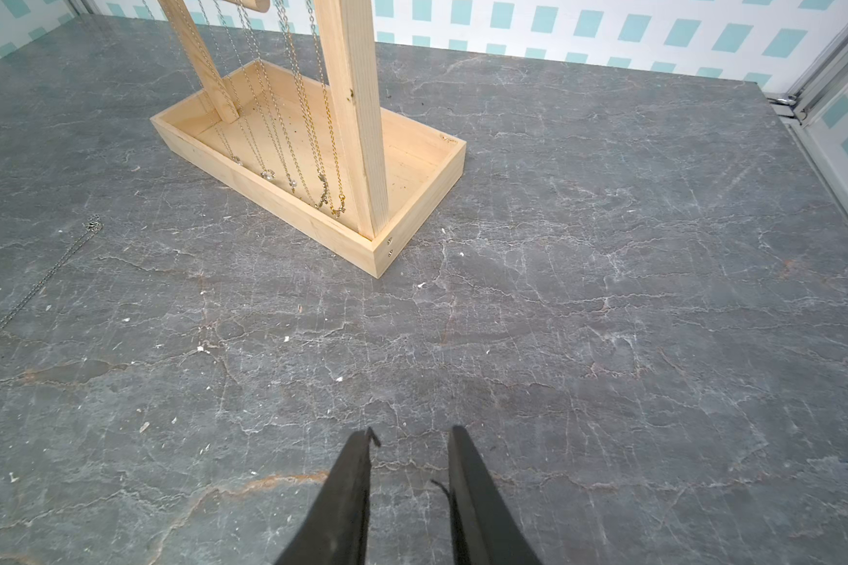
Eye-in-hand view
Along the gripper's pointing direction, the post @ (x=349, y=20) lies ahead of the fingertips by twelve centimetres.
The gap from the gripper tips to the pale wooden jewelry display stand @ (x=401, y=162) is around thirty-one centimetres.
The alignment correction needed for the post @ (x=349, y=20) in the end effector's frame is three centimetres left and twelve centimetres up.
